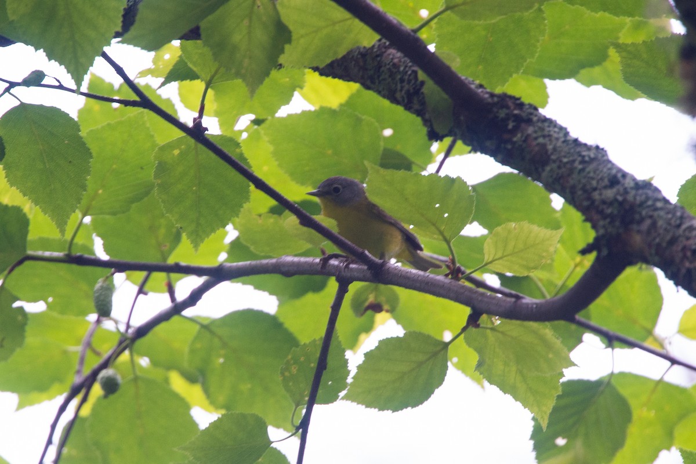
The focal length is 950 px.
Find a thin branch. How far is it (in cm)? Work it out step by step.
Location: (387, 276)
Opposite edges: (28, 256), (601, 293)
Apparent span = √((601 - 28)² + (293 - 256)²) = 574 px
True span ≈ 38.2 cm
Distance = focal length × true span / apparent span = 950 × 38.2 / 574 = 63.2 cm
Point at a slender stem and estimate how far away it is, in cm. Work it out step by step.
Location: (247, 173)
Opposite edges: (101, 56), (377, 271)
Apparent span = √((377 - 101)² + (271 - 56)²) = 350 px
True span ≈ 23.1 cm
Distance = focal length × true span / apparent span = 950 × 23.1 / 350 = 62.7 cm
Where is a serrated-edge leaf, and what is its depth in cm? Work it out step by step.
Location: (400, 372)
Opposite edges: (344, 398), (446, 346)
Apparent span = √((446 - 344)² + (398 - 346)²) = 114 px
True span ≈ 8.5 cm
Distance = focal length × true span / apparent span = 950 × 8.5 / 114 = 70.8 cm
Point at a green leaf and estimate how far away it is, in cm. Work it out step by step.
Location: (324, 144)
Opposite edges: (268, 141), (381, 145)
Apparent span = √((381 - 268)² + (145 - 141)²) = 113 px
True span ≈ 10.0 cm
Distance = focal length × true span / apparent span = 950 × 10.0 / 113 = 84.1 cm
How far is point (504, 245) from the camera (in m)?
0.662
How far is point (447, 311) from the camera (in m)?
0.912
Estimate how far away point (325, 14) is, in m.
0.634
